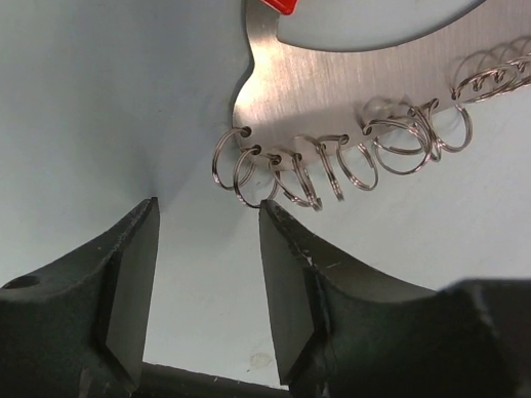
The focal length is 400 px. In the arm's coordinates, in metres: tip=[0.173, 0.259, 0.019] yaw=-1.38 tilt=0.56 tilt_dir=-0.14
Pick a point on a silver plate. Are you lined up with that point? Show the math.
Silver plate: at (301, 91)
Going straight down, the gripper lands at: (204, 199)
Gap right in the image ≈ 0.036 m
Gap up in the image ≈ 0.041 m
Image right, in the arm's axes = (cos(yaw), sin(yaw)) = (cos(-1.38), sin(-1.38)) = (0.190, -0.982)
Image up, in the arm's axes = (-sin(yaw), cos(yaw)) = (0.982, 0.190)
Move = gap right × image right + gap up × image up = 0.036 × (0.190, -0.982) + 0.041 × (0.982, 0.190) = (0.047, -0.028) m
Target = tip + move = (0.173, 0.259) + (0.047, -0.028) = (0.220, 0.231) m
Length of the move = √(0.047² + (-0.028)²) = 0.055 m
Lined up (within 0.02 m)? 0.055 ≥ 0.02, so no
